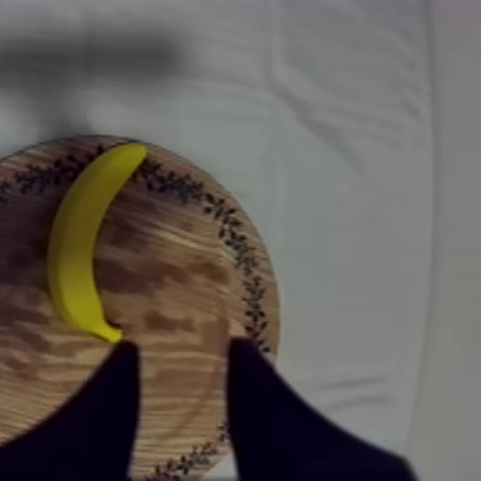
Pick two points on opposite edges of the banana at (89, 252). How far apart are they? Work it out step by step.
True span ≈ 12.4 cm
Edge pixels: (79, 327), (104, 152)
Span in the image = √((104 − 79)² + (327 − 152)²) = 177 px
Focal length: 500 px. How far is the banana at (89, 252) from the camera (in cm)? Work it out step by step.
Depth = focal length × true span ÷ span in the image = 500 × 12.4 ÷ 177 = 35.0 cm
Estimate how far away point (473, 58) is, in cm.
44.9
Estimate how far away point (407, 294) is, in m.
0.489
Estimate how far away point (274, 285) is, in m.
0.416
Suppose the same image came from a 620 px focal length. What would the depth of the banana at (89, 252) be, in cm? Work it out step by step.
Depth = focal length × true span ÷ span in the image = 620 × 12.4 ÷ 177 = 43.4 cm
